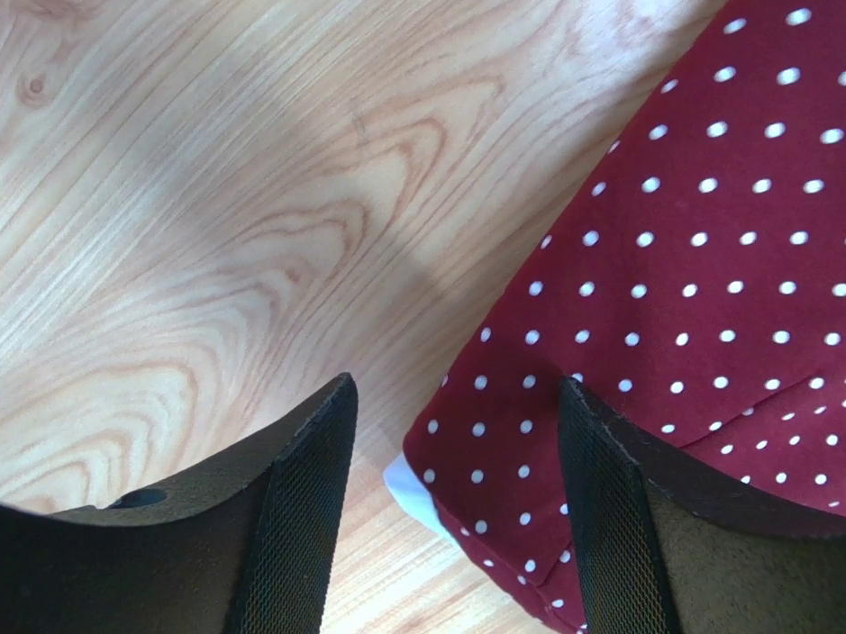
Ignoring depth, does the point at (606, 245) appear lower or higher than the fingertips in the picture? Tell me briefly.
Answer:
In the picture, the point at (606, 245) appears higher than the fingertips.
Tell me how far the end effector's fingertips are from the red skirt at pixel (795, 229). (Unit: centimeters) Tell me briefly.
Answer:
Roughly 9.9 cm.
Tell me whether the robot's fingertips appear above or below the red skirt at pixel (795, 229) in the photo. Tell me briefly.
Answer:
In the photo, the robot's fingertips are below the red skirt at pixel (795, 229).
